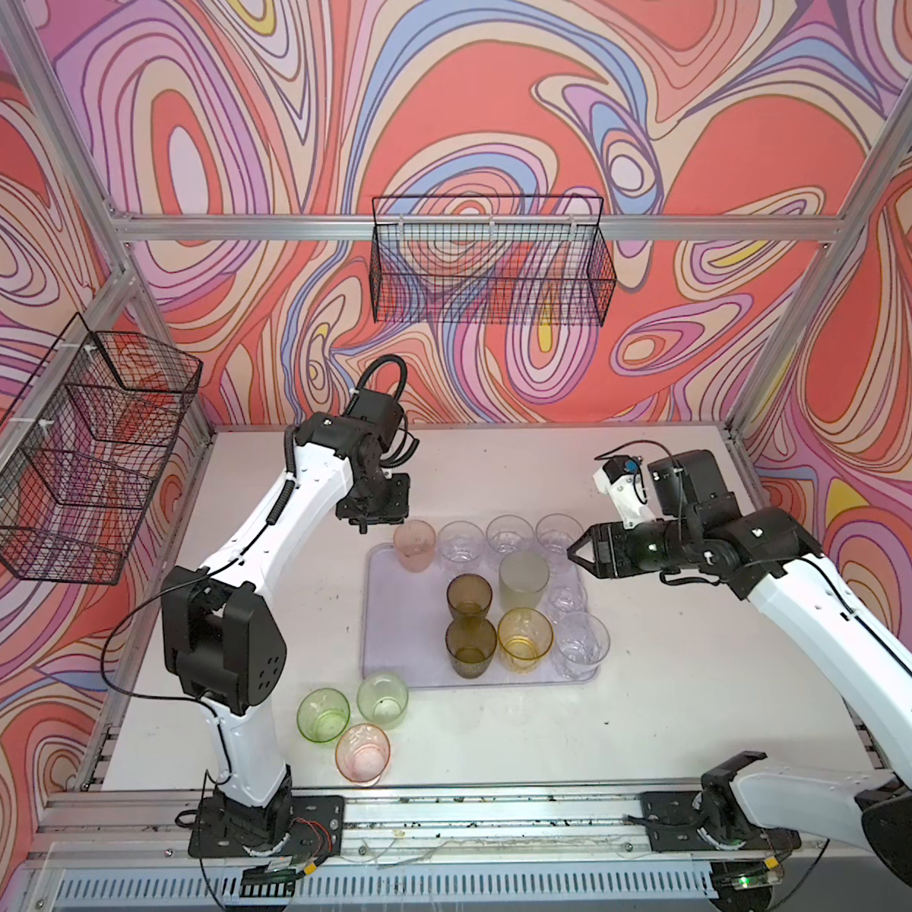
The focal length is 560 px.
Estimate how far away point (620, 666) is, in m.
0.909
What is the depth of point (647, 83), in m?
0.791
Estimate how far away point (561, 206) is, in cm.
92.0
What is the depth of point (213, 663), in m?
0.498
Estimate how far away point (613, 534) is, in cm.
65.8
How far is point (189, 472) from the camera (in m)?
1.208
